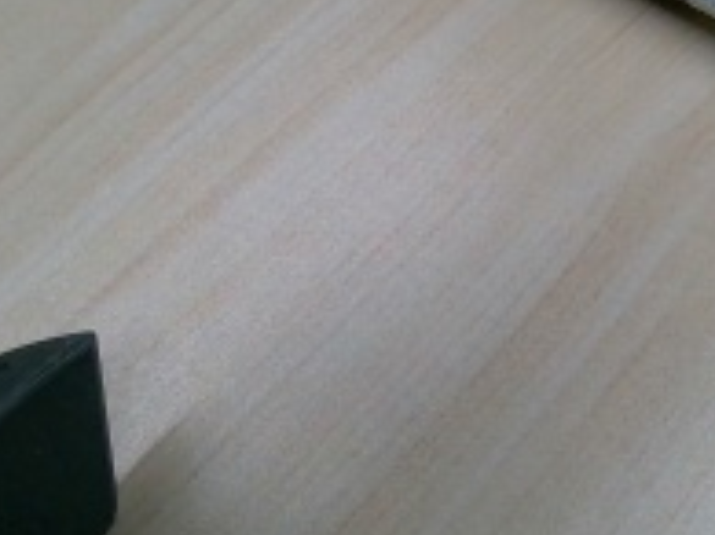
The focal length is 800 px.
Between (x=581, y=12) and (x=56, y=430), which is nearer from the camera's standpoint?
(x=56, y=430)

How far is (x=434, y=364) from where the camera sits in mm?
105

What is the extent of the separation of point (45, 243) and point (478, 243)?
6.2 cm

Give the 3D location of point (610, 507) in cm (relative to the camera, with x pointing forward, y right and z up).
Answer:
(9.4, 3.1, -2.9)

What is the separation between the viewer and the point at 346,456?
3.93 inches

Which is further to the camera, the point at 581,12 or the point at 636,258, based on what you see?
the point at 581,12

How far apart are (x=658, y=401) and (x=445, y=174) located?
0.04 metres

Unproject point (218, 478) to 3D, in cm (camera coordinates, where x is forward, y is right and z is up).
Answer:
(10.0, -1.7, -2.6)

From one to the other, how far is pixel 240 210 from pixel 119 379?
3.0 cm

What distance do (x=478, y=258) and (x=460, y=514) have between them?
3.6 cm

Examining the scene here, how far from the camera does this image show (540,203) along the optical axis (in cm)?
11.6

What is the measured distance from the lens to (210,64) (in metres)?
0.13

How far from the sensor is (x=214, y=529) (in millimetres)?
97

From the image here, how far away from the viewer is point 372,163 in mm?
122

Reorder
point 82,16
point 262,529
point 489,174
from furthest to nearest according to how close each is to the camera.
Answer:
point 82,16
point 489,174
point 262,529

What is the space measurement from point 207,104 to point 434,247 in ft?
0.15

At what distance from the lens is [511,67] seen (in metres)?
0.13

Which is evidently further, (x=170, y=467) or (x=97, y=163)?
(x=97, y=163)

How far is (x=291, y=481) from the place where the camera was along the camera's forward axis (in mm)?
99

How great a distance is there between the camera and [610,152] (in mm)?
120

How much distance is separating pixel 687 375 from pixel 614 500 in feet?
0.07

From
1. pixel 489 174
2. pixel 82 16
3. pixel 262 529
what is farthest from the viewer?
pixel 82 16

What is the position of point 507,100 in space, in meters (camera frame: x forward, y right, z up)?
(0.126, 0.024, 0.026)
